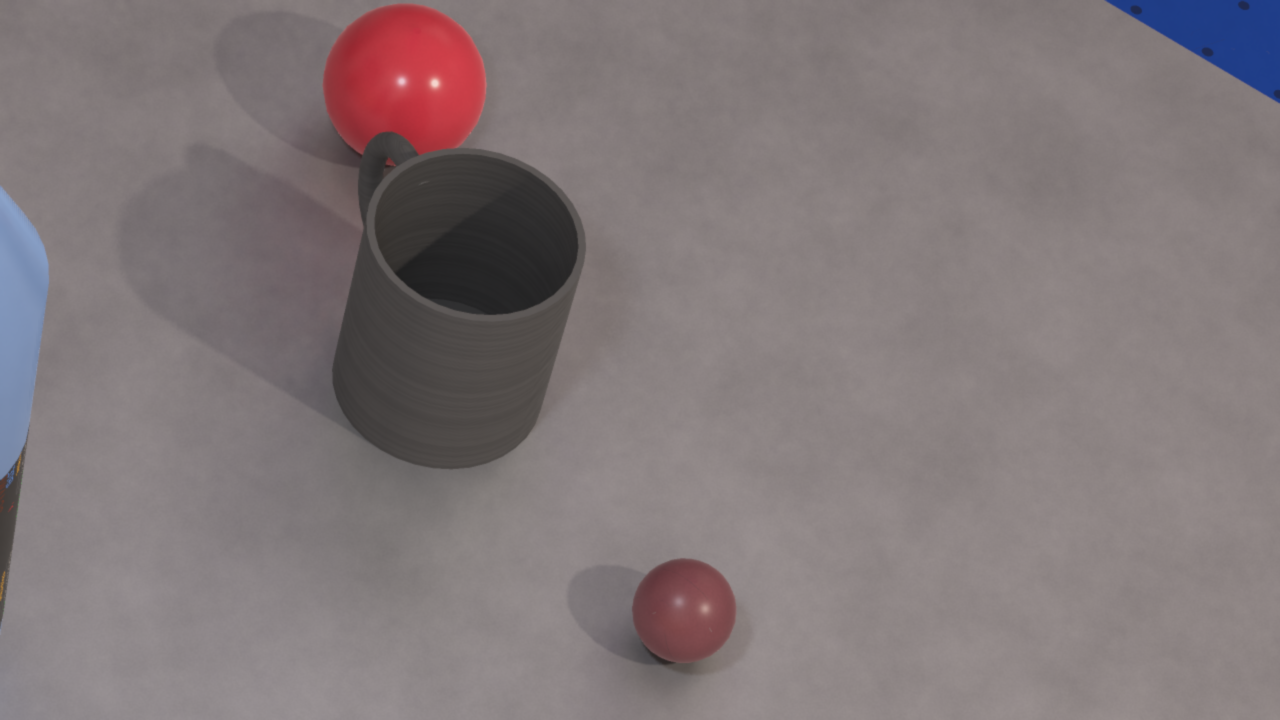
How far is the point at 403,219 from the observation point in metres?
1.654

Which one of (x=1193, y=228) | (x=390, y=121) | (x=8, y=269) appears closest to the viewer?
(x=8, y=269)

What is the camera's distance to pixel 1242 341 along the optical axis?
1.782 metres

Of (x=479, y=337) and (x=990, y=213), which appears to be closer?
(x=479, y=337)

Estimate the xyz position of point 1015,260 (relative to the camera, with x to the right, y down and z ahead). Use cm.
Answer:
(15.8, -4.2, 178.5)

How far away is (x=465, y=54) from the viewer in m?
1.715

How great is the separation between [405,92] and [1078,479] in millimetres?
314

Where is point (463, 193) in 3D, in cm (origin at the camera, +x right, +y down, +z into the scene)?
(-6.9, -6.5, 165.4)

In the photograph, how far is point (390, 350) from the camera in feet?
5.301

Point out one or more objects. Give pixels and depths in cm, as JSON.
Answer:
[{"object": "mug", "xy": [462, 261], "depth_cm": 168.7}]

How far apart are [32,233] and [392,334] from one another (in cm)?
25.1

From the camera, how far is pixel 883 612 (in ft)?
5.444

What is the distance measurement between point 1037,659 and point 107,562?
14.32 inches

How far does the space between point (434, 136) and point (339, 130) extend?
4.1 cm

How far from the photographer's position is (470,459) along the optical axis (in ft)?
5.441

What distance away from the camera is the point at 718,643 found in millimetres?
1607

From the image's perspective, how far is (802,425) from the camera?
5.605 ft

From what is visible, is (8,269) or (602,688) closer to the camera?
(8,269)
